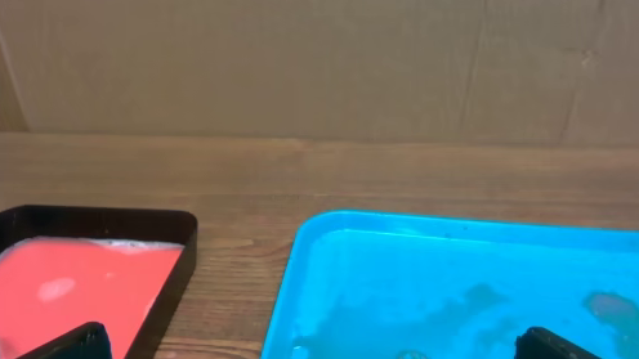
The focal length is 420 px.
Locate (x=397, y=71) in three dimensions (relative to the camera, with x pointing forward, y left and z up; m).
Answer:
(0.582, -0.107, 0.148)

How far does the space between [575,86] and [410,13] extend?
249mm

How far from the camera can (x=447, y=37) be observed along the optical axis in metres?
0.559

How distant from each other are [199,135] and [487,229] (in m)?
0.441

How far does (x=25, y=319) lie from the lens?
0.980 feet

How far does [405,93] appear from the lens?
0.595m

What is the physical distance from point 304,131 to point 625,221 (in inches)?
16.17

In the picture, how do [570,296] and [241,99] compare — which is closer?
[570,296]

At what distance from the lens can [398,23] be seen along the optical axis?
55.5 centimetres

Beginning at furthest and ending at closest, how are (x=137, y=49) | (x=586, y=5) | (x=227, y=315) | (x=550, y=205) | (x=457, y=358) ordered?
(x=137, y=49)
(x=586, y=5)
(x=550, y=205)
(x=227, y=315)
(x=457, y=358)

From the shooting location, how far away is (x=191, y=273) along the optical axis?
1.159 ft

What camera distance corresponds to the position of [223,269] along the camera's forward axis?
1.193 ft

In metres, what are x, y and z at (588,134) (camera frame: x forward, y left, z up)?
(0.603, -0.385, 0.064)

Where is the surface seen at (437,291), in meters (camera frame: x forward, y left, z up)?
(0.336, -0.095, -0.091)

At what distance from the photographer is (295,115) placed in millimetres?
621

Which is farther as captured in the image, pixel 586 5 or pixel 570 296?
pixel 586 5

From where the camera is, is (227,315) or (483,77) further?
(483,77)

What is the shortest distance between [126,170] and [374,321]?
38.0 cm

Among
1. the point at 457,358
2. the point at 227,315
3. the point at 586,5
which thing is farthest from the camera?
the point at 586,5

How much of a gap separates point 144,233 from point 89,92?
36.5cm

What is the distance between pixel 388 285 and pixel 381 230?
7.3 cm

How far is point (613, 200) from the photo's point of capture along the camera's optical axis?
1.550 ft

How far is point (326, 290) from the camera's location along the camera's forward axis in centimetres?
33.7
